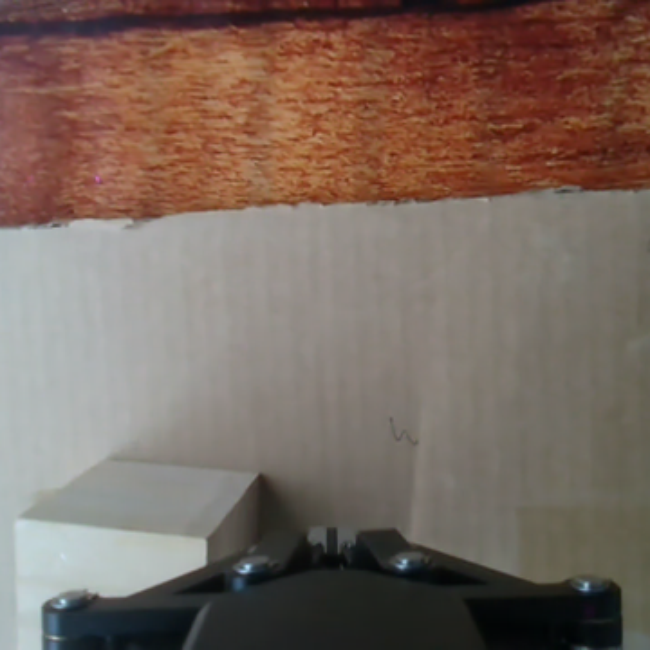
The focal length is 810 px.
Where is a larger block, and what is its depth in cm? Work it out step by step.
Pixel: (143, 520)
Opposite edges: (17, 581), (240, 473)
Apparent span = √((240 − 17)² + (581 − 473)²) = 248 px
Actual span ≈ 7.8 cm
Depth = focal length × actual span / apparent span = 810 × 7.8 / 248 = 25.5 cm
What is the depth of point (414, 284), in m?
0.278
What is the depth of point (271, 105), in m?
0.283
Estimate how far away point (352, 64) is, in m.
0.277
